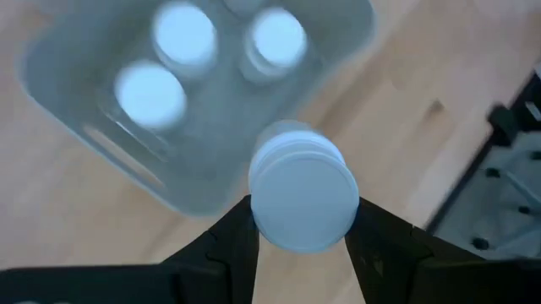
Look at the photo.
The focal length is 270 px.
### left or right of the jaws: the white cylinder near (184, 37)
left

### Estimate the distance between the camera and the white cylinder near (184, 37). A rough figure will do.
7 in

